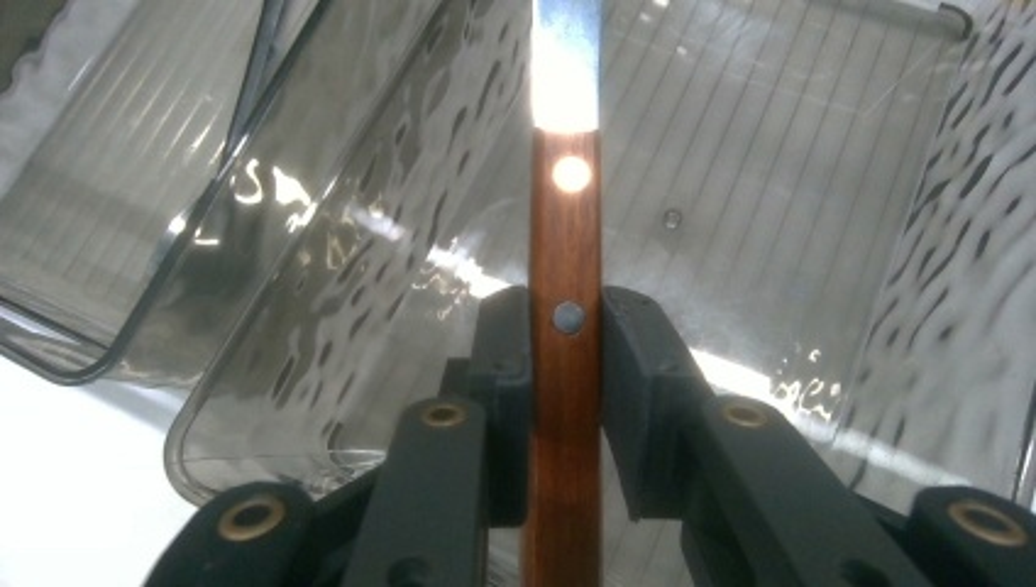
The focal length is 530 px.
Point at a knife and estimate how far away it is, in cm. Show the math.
Location: (565, 221)
Edge pixels: (531, 293), (599, 293)
Size in pixels = 599 - 531 = 68 px
Actual size ≈ 1.1 cm
Distance from the camera = focal length * actual size / size in pixels = 530 * 1.1 / 68 = 8.6 cm
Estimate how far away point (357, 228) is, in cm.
13.7
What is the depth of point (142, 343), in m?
0.121
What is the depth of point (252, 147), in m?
0.130
